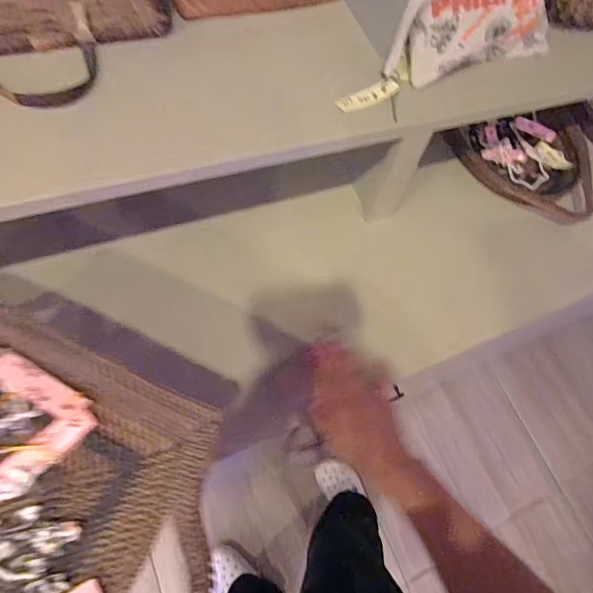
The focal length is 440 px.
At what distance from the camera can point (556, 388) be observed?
1592 mm

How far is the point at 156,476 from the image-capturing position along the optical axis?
0.331 metres

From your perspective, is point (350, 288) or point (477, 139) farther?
point (477, 139)

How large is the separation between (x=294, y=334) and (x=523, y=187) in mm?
457

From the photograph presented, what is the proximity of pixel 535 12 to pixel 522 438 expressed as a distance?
4.587 feet

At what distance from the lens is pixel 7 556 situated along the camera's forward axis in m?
0.305

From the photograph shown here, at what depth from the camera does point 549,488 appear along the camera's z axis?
144.4 cm

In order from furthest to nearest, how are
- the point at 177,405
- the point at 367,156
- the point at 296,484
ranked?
the point at 296,484
the point at 367,156
the point at 177,405

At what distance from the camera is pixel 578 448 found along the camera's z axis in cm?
151.1

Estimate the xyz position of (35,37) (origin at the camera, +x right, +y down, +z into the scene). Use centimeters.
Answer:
(-23.7, -23.9, 43.4)

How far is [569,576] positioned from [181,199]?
1644 mm

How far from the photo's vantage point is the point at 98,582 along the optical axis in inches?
11.93

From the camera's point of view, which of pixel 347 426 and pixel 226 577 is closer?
pixel 347 426

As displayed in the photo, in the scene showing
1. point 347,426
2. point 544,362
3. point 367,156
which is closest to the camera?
point 347,426

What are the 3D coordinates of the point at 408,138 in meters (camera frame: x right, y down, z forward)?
(0.128, -0.176, 0.480)

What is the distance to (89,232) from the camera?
0.604 m

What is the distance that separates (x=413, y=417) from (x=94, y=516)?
1303 mm

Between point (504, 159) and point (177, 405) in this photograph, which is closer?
point (177, 405)

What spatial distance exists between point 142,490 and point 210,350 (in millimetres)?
222

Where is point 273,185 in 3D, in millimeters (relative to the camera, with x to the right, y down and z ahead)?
(-30, -172, 690)

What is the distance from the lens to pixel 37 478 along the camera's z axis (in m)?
0.325

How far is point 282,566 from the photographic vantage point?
49.69 inches

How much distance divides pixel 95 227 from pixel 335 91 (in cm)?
35.3
